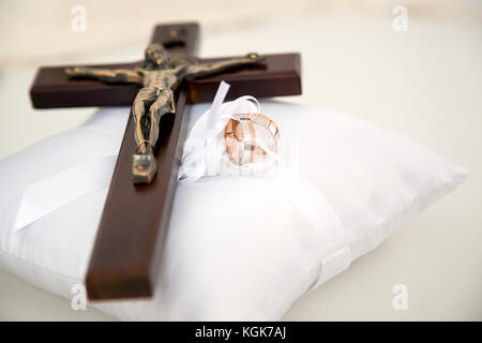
To grasp the pair of gold rings, the gripper must open about 2.2 cm.
Measured end to end, the cross arm at (x=199, y=90) is approximately 12.5 cm.
